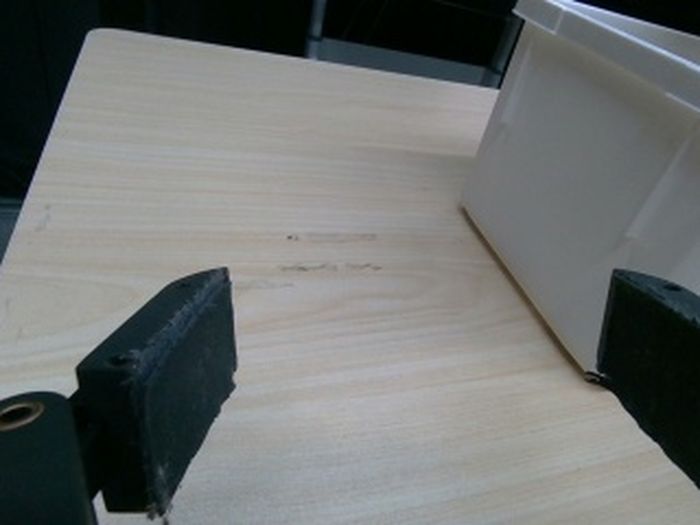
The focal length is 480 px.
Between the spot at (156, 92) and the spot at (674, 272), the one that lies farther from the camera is the spot at (156, 92).
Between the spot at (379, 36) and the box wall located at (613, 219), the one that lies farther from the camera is the spot at (379, 36).
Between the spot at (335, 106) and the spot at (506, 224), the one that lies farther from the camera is the spot at (335, 106).
